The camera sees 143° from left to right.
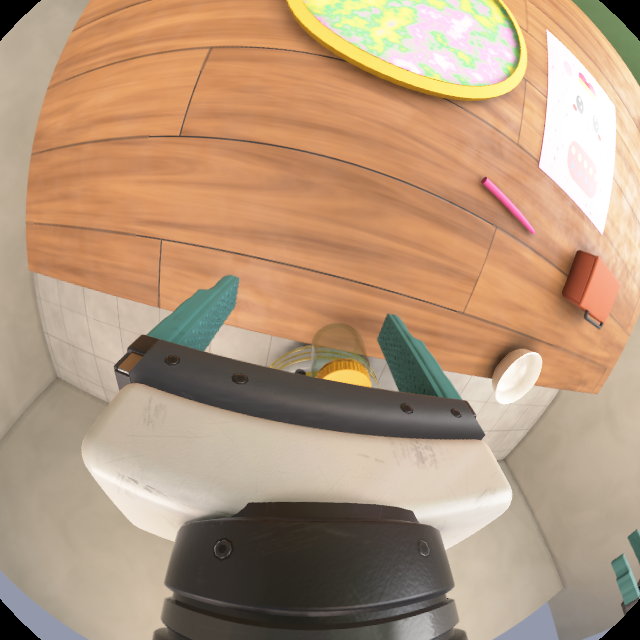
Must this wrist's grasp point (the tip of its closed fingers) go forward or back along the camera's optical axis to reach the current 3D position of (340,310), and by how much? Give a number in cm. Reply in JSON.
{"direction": "forward", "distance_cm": 15.3}

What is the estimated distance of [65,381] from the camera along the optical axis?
134.7 cm

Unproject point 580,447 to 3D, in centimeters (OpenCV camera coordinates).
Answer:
(211.0, 103.3, 109.9)

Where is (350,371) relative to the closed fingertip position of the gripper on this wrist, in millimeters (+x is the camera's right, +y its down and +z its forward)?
(37, 60, 72)

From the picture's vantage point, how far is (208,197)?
269 millimetres

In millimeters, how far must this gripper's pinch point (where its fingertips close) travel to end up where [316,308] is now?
151

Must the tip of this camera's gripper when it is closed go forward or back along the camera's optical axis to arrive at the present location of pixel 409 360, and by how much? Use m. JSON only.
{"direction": "back", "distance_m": 0.048}

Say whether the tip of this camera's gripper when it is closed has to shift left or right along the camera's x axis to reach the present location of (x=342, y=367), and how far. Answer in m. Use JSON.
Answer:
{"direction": "right", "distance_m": 0.029}

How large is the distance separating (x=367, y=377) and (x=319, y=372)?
0.05m

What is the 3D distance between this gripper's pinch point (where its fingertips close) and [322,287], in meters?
0.14

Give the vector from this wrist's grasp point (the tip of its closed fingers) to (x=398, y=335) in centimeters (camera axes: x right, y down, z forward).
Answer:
(5.7, 1.7, -2.7)

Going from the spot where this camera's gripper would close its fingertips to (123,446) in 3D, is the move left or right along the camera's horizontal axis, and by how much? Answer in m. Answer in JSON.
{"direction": "left", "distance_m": 0.032}

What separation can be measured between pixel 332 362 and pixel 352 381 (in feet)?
0.10

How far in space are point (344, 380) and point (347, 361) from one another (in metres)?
0.02

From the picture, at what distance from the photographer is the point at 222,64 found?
0.19 metres

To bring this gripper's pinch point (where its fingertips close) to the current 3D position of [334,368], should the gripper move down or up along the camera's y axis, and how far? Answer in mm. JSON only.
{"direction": "down", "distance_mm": 57}

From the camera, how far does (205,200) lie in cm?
27.0

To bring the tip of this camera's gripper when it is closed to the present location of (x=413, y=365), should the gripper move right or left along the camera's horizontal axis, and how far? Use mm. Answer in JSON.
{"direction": "right", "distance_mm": 57}

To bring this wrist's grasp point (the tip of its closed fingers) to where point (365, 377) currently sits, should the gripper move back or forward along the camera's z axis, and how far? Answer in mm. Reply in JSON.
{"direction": "forward", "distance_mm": 76}

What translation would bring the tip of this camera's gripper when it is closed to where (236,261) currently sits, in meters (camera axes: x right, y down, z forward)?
(-0.099, -0.066, 0.120)
